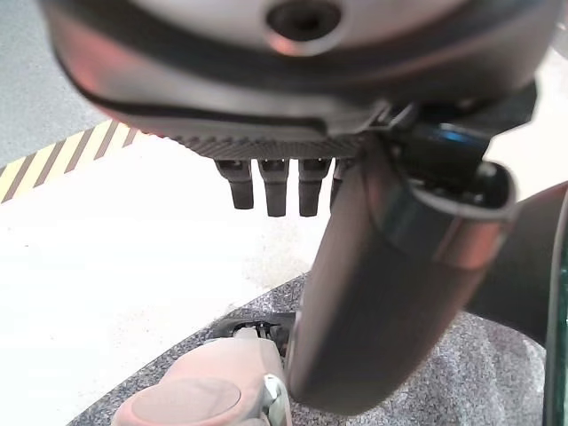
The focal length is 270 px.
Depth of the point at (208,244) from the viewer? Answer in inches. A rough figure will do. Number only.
21
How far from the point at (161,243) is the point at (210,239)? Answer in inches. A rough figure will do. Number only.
4
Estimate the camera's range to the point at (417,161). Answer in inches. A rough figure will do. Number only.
2
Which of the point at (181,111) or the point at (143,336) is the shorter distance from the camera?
point at (181,111)
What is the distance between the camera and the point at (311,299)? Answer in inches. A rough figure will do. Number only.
3
